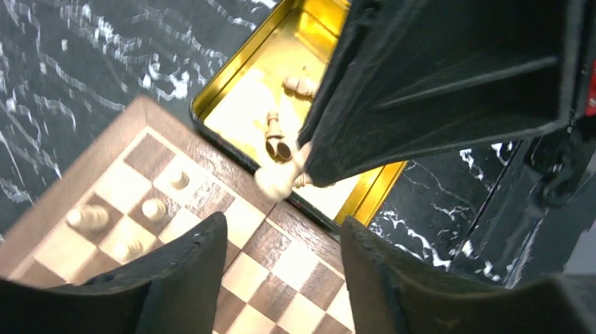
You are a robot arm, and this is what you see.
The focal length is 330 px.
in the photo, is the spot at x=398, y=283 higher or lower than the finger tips Lower
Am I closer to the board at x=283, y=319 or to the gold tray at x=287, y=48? The board
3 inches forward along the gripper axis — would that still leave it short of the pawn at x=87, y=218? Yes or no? No
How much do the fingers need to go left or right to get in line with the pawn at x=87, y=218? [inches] Left: 5.1 inches
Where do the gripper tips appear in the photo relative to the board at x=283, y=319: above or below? Above
